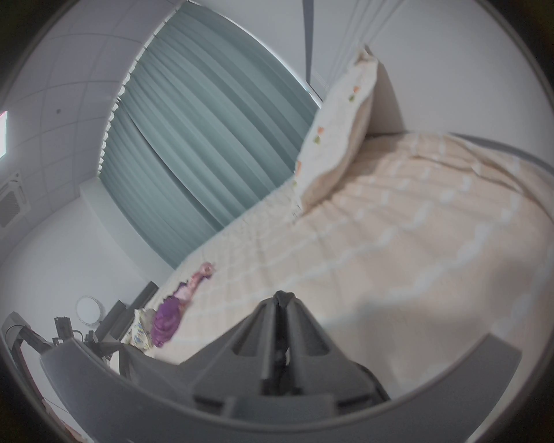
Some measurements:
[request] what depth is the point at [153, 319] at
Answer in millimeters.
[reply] 356 mm
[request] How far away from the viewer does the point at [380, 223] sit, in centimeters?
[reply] 17.7 cm
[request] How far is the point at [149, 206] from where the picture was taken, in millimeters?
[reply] 1713 mm
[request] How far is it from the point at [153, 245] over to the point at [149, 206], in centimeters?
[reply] 83.5 cm
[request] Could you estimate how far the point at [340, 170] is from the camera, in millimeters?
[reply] 314 mm
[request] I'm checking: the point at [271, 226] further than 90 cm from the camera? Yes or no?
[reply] No
